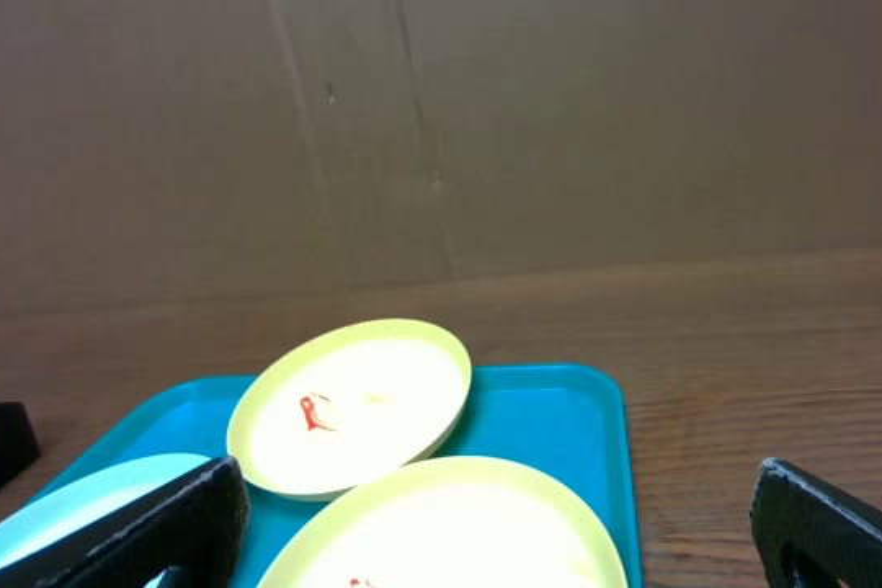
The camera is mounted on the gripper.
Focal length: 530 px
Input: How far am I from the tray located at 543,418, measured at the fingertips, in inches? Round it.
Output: 12 in.
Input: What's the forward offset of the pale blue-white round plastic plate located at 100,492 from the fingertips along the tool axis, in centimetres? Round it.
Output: Approximately 20 cm.
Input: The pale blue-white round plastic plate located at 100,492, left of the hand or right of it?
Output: For the pale blue-white round plastic plate located at 100,492, it's left.
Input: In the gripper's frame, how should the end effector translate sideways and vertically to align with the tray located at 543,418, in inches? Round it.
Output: Aligning the claw with the tray located at 543,418 in the gripper's own frame takes 1 in right and 7 in down.
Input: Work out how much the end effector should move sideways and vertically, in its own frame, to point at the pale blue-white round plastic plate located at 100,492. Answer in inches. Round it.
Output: The alignment correction needed for the pale blue-white round plastic plate located at 100,492 in the tool frame is 11 in left and 8 in down.
